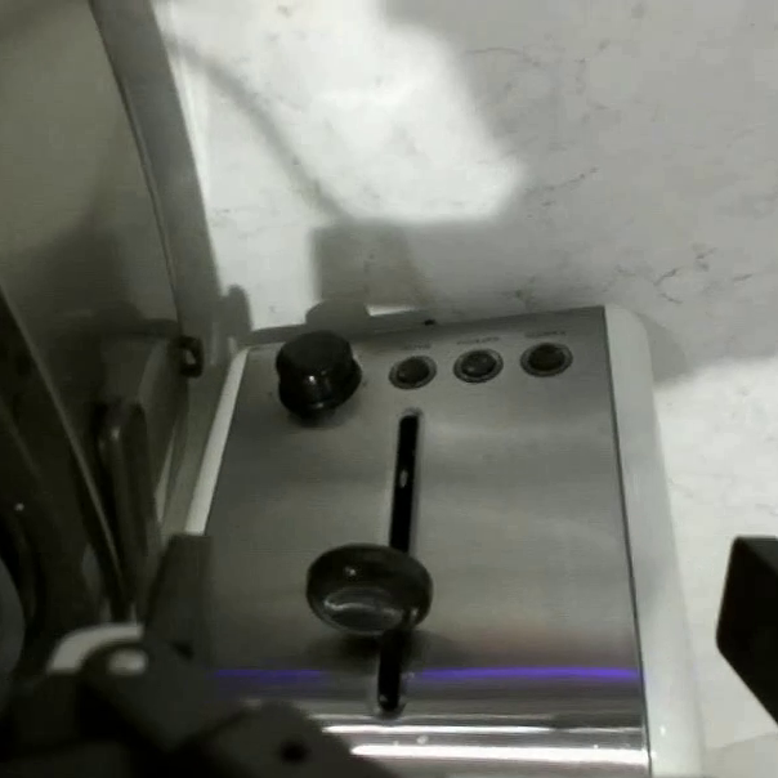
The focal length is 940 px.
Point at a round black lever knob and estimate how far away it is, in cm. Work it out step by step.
Location: (317, 369)
Endpoints: (278, 388), (353, 358)
Apparent span = √((353 - 278)² + (388 - 358)²) = 81 px
Physical span ≈ 2.8 cm
Depth = focal length × physical span / apparent span = 940 × 2.8 / 81 = 32.5 cm
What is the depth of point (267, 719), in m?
0.097
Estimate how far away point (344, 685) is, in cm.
26.2
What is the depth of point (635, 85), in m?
0.288
